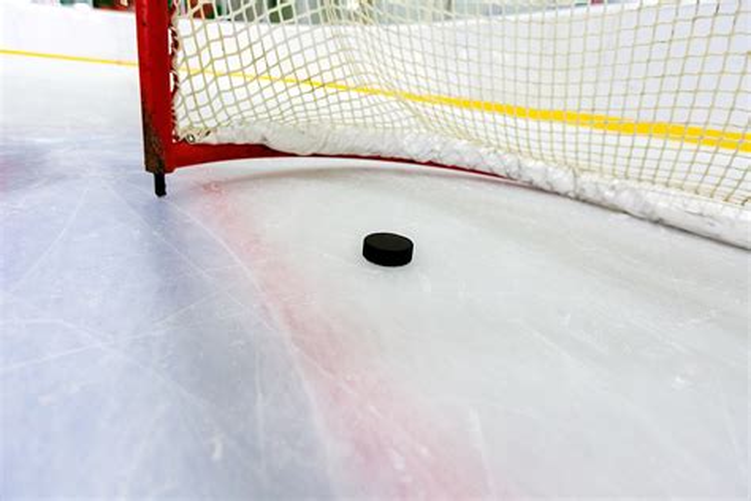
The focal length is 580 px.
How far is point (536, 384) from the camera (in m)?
0.666
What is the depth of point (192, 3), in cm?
105.1
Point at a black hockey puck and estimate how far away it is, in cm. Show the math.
Location: (387, 249)
Opposite edges: (363, 246), (412, 251)
Apparent size = √((412 − 363)² + (251 − 246)²) = 49 px
Physical size ≈ 7.6 cm
Distance from the camera = focal length × physical size / apparent size = 580 × 7.6 / 49 = 90.0 cm
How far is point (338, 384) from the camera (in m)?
0.642
